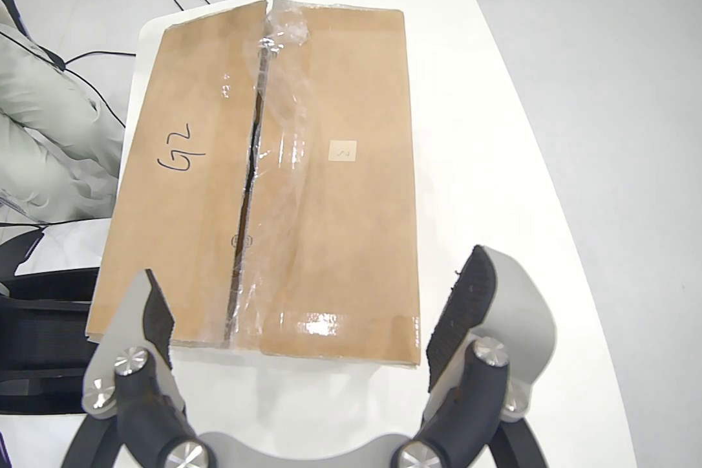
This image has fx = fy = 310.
Question: the cardboard box seen at 300,260 how wide
Answer in cm.
Answer: 23.7 cm.

